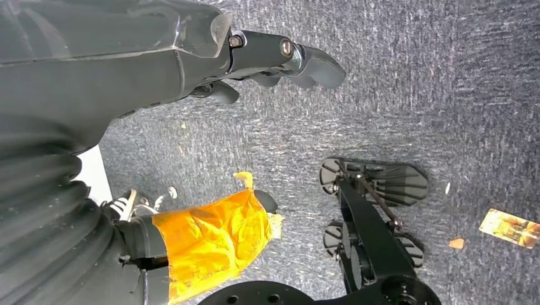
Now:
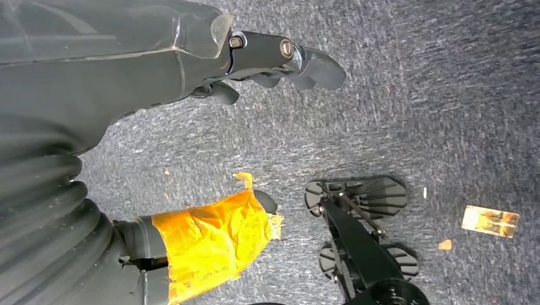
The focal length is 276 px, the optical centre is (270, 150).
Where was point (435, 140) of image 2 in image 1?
[473, 135]
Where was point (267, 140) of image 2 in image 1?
[290, 108]
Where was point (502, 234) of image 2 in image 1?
[521, 244]
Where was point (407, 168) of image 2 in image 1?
[434, 160]
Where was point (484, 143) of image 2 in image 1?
[527, 146]
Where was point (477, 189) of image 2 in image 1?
[506, 193]
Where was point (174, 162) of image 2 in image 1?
[192, 117]
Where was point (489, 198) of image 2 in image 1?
[517, 205]
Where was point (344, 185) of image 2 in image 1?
[363, 167]
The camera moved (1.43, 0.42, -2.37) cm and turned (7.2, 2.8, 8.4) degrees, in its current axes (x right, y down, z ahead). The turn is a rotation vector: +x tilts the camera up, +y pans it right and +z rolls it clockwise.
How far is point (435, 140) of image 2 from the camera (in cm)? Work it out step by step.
Match in image 1: (473, 135)
Lens distortion: small
With the camera's turn undone = (473, 135) rotated by (-7.2, -2.8, -8.4) degrees = (450, 142)
Shift in x = 450 - 435 = 15 px
Pixels from centre = 450 - 270 = 180 px
Depth = (focal length * move right - pixels from centre * move ahead) / shift = (276 * 1.43 - 180 * (-2.37)) / 15 = (394.68 - (-426.6)) / 15 = 821.28 / 15 = 54.8 cm
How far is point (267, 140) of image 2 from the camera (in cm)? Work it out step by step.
Match in image 1: (290, 108)
Lens distortion: small
With the camera's turn undone = (290, 108) rotated by (-7.2, -2.8, -8.4) degrees = (273, 141)
Shift in x = 273 - 267 = 6 px, too small to triangulate
Estimated depth ~ 69.9 cm
